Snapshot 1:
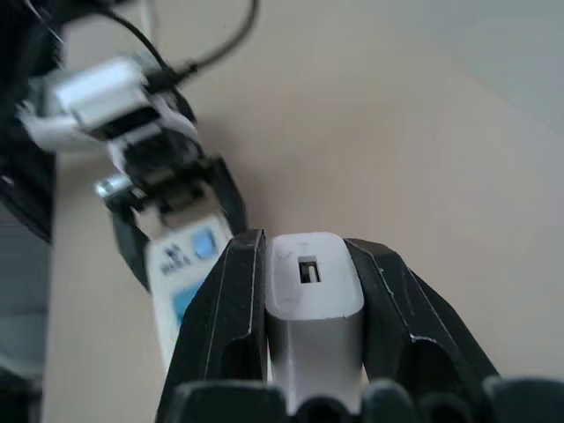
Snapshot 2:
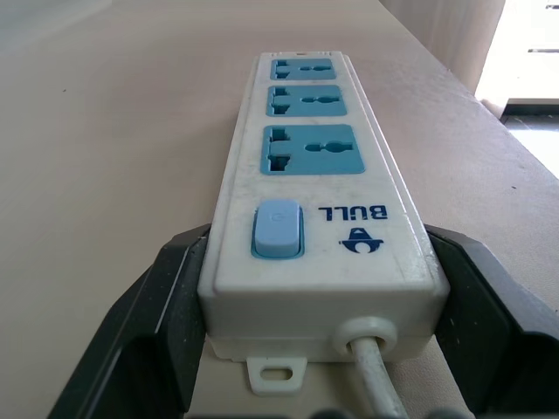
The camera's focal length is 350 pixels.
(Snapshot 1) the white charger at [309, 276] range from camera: 8.1 centimeters.
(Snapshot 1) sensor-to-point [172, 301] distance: 20.3 centimeters.
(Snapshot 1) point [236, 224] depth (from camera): 22.8 centimeters.
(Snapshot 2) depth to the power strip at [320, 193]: 9.7 centimeters.
